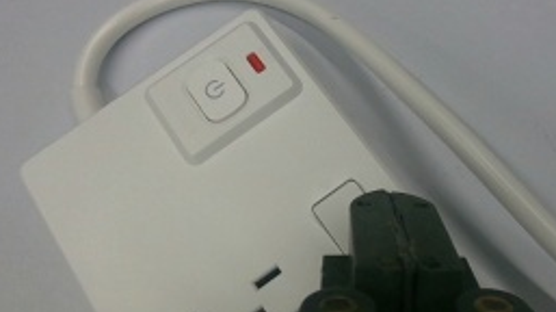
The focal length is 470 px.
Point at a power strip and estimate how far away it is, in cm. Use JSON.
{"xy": [193, 189], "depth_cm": 12.6}
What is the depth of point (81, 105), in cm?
15.1
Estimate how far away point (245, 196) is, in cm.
12.5
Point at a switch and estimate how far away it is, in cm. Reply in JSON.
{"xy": [213, 85], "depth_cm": 13.0}
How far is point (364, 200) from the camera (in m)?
0.10
